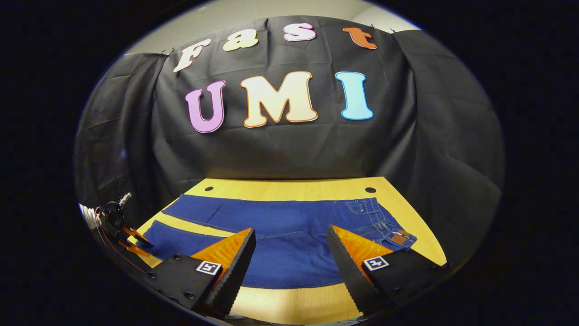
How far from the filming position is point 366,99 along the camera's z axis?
2.057ft

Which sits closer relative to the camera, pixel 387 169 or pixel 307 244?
pixel 307 244

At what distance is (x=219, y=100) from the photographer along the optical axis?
2.185 feet

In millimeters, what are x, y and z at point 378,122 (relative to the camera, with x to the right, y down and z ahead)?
(493, -275, 663)

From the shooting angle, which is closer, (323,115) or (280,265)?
(280,265)

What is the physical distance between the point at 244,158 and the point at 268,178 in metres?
0.192

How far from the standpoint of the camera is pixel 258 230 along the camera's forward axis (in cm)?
42.9

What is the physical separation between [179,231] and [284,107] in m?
0.784

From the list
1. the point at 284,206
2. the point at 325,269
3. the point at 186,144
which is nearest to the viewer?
the point at 325,269

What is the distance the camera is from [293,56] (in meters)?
0.576

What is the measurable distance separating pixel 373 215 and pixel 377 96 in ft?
2.293

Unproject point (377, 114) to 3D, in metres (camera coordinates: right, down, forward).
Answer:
(0.490, -0.328, 0.646)

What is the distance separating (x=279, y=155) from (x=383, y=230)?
24.60 inches

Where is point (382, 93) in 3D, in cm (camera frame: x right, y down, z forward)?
(53.4, -47.1, 60.0)

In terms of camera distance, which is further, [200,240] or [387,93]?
[387,93]

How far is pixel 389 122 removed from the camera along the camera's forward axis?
0.654 m

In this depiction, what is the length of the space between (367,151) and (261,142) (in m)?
0.589

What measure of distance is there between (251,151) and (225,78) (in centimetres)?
52.4

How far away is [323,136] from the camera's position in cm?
71.7

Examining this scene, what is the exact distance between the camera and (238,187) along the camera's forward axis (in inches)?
29.65

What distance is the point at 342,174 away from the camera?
2.597ft

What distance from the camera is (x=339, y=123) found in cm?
68.8

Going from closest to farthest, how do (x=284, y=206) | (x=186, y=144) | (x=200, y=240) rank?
(x=200, y=240) → (x=284, y=206) → (x=186, y=144)
